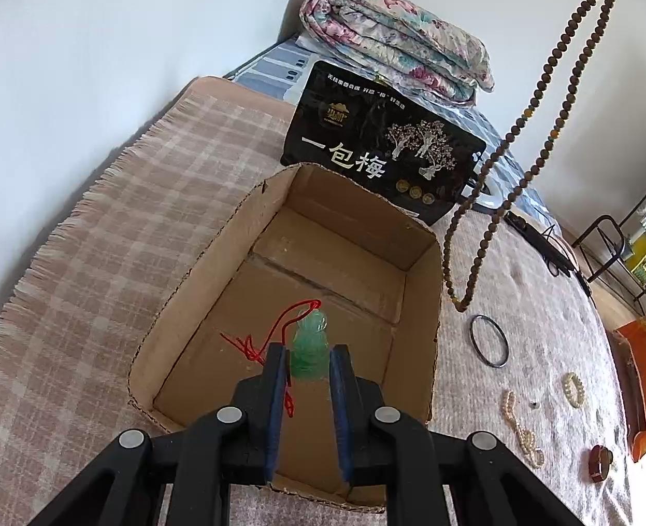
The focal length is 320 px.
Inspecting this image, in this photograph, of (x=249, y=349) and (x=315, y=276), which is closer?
(x=249, y=349)

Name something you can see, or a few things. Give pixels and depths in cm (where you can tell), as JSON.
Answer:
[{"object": "black bangle", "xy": [489, 341]}, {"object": "red cord", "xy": [252, 351]}, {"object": "green jade pendant", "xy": [311, 345], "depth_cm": 12.0}, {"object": "pearl strand", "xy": [522, 434]}, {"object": "black printed bag", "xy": [383, 145], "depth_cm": 36.9}, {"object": "pearl bracelet", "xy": [574, 390]}]

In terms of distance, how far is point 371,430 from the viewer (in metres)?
0.073

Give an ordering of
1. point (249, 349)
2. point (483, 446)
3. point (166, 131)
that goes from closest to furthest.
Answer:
point (483, 446)
point (249, 349)
point (166, 131)

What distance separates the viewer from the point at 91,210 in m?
0.244

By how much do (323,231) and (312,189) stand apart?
0.150 ft

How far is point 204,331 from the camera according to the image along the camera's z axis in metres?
0.224

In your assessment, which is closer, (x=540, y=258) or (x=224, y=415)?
(x=224, y=415)

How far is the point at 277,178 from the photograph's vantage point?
278 millimetres

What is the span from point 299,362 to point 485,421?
26.0cm

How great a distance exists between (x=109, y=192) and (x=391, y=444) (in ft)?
1.066

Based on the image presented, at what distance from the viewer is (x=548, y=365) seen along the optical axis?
0.356 meters

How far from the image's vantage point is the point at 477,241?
18.33 inches

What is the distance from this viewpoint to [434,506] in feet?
0.149

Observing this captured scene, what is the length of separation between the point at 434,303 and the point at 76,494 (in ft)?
0.865

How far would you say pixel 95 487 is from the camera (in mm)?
43

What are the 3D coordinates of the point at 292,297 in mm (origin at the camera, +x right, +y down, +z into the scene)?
(-26, 29, 271)

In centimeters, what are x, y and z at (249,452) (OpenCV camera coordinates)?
(-1.7, 4.5, 6.5)
